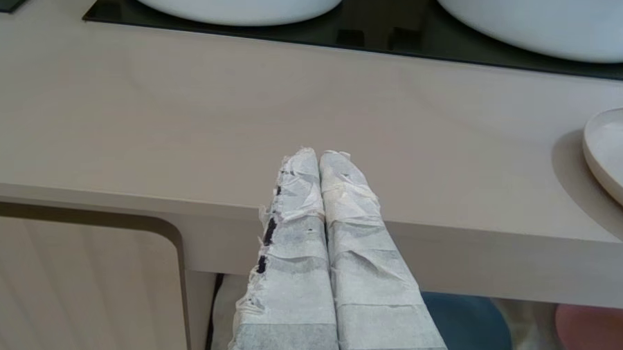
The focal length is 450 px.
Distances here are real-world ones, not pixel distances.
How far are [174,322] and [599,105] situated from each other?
0.52m

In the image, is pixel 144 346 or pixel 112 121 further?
pixel 144 346

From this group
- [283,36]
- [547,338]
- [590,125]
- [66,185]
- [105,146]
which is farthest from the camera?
[547,338]

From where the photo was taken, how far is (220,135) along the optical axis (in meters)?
0.39

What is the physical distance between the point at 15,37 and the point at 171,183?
299 millimetres

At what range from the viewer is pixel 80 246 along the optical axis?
0.36 meters

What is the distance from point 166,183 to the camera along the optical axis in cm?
33.6

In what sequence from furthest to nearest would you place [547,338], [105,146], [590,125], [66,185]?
[547,338]
[590,125]
[105,146]
[66,185]

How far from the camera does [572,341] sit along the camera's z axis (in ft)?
2.50

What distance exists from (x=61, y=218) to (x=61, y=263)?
0.06 m

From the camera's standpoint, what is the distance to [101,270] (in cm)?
38.0

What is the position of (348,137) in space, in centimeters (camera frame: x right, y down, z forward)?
(3.3, -3.3, 41.3)

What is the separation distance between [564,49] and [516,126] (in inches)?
7.29

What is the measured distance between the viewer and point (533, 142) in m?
0.45

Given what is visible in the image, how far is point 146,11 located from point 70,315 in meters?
0.37

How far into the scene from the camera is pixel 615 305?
426mm

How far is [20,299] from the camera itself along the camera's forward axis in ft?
1.35

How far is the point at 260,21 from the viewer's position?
0.54 metres

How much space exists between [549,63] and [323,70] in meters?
0.30

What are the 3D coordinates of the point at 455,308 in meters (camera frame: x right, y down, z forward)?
(0.251, 0.235, 0.792)

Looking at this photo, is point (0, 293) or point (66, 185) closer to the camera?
point (66, 185)

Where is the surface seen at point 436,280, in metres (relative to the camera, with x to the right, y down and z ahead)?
(0.107, 0.091, 0.390)

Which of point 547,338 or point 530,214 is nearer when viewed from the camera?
point 530,214
